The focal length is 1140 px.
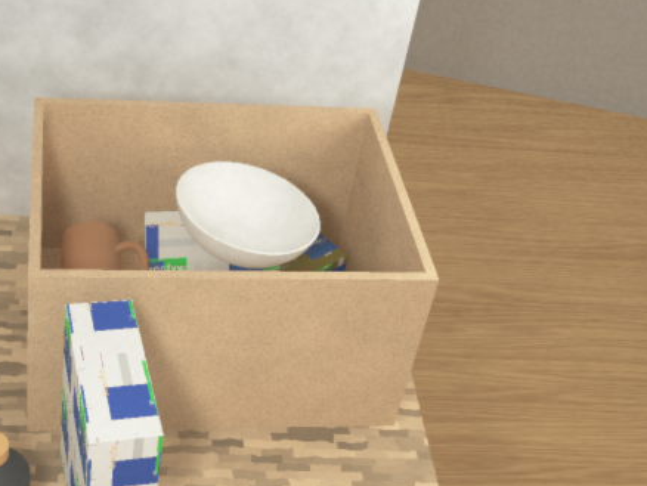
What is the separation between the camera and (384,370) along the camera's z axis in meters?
1.21

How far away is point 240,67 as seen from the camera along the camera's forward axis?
145.1 centimetres

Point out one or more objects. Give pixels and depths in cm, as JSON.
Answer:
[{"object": "box", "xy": [108, 442], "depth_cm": 92.7}, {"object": "bowl", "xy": [245, 214], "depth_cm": 130.9}]

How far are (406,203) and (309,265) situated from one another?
0.17 m

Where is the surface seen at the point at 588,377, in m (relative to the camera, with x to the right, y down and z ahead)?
(0.612, 0.310, 2.698)

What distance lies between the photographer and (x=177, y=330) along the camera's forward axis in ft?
3.68

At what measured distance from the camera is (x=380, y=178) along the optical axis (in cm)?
130.0

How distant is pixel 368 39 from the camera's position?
4.752 ft

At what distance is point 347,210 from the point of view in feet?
4.71

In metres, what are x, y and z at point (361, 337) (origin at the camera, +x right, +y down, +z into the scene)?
(0.038, 0.097, 1.174)

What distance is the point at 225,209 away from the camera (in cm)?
130.3

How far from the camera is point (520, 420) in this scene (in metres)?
2.56
